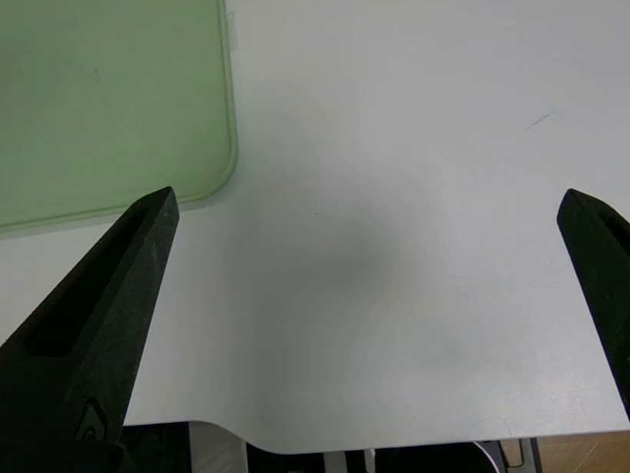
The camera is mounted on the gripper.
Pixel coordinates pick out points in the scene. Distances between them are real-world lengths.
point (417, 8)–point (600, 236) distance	28 centimeters
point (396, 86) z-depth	33 centimeters
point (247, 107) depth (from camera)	35 centimeters
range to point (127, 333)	9 centimeters
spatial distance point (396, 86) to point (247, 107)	10 centimeters
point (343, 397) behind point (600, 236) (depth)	22 centimeters
